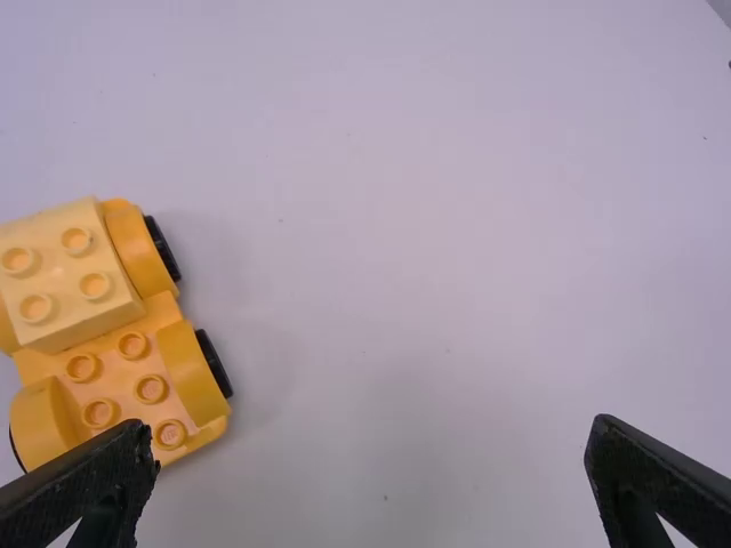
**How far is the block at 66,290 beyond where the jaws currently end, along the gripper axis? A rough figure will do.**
Around 47 mm to go.

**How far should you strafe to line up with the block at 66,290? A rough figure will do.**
For the block at 66,290: 91 mm left.

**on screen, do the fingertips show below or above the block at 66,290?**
In the frame, the fingertips are below the block at 66,290.

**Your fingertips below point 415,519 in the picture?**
No.

